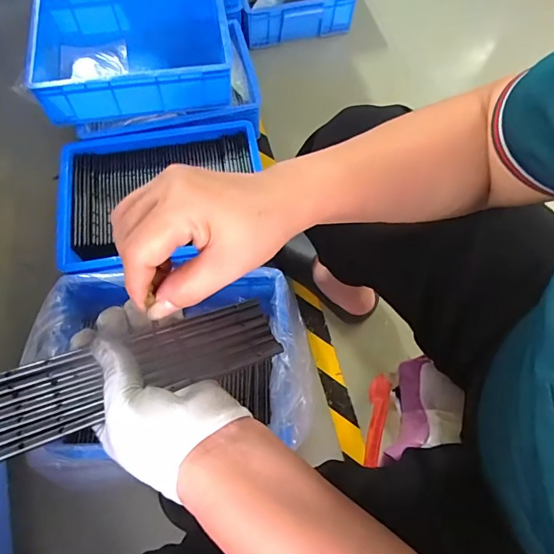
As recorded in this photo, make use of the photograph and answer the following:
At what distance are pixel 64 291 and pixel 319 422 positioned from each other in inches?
20.10

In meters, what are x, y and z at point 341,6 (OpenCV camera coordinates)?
(0.170, -0.723, 1.123)

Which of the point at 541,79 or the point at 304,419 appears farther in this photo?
the point at 304,419

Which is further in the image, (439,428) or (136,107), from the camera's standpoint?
(136,107)

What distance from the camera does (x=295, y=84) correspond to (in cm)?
108.1

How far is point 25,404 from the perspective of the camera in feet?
0.848

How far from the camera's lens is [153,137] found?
0.880 metres

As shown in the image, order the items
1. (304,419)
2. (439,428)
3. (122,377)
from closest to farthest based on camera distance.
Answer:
(122,377) → (439,428) → (304,419)

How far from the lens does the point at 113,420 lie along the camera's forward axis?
239mm

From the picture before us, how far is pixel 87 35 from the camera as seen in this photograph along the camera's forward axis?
0.991 m

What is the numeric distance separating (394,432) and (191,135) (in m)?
0.718

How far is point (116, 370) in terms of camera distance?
0.844 feet

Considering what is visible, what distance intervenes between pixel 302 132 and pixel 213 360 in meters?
0.867

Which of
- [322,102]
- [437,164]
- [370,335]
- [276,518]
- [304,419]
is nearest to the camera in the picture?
[276,518]

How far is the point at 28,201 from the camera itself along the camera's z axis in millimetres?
971

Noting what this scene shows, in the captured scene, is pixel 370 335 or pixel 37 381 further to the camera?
pixel 370 335

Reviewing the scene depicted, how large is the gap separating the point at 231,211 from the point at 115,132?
0.791 meters

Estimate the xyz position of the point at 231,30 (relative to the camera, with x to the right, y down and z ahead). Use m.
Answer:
(-0.115, -0.622, 1.042)

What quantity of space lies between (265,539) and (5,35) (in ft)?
5.145

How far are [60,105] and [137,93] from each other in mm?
163

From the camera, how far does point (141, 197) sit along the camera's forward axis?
246 mm

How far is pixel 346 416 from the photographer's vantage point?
74.0cm

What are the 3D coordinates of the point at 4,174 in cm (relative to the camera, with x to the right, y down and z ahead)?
(-65.5, -24.6, 95.2)
